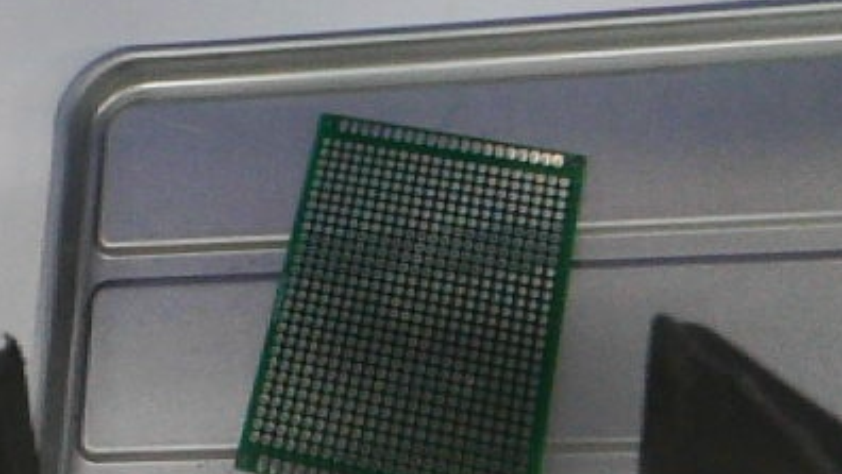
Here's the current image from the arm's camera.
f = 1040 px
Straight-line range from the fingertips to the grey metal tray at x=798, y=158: 15.0 centimetres.
